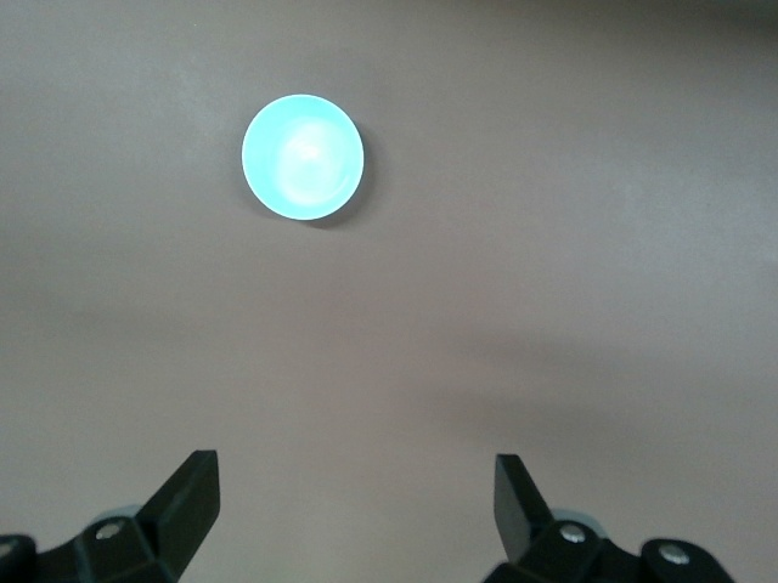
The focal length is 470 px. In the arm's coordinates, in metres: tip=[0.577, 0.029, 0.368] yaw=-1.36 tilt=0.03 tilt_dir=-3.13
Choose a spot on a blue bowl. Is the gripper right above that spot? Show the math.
Blue bowl: pixel (304, 154)
Where the gripper would land: (381, 297)
Offset right in the image ~ -0.078 m
Offset up in the image ~ 0.156 m
Image right, in the arm's axes = (cos(yaw), sin(yaw)) = (cos(-1.36), sin(-1.36)) = (0.209, -0.978)
Image up, in the arm's axes = (-sin(yaw), cos(yaw)) = (0.978, 0.209)
Move = offset right * image right + offset up * image up = -0.078 * (0.209, -0.978) + 0.156 * (0.978, 0.209) = (0.136, 0.109) m
Target = tip + move = (0.577, 0.029) + (0.136, 0.109) = (0.713, 0.138) m
Length of the move = sqrt(0.136**2 + 0.109**2) = 0.174 m
Lined up (within 0.02 m)? 0.174 >= 0.02, so no
